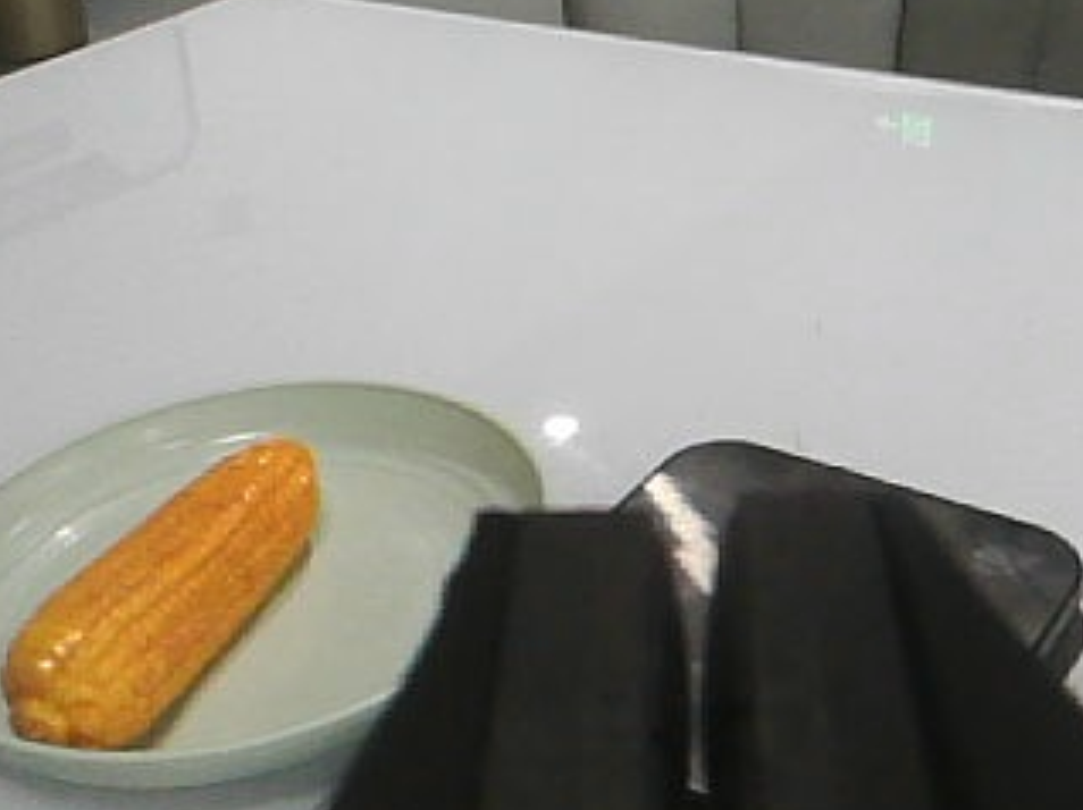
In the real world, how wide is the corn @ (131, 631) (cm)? about 4.4 cm
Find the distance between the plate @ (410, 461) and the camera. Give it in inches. about 23.4 in
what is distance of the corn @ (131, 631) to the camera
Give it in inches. about 18.4 in
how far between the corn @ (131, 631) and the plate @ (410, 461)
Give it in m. about 0.143 m
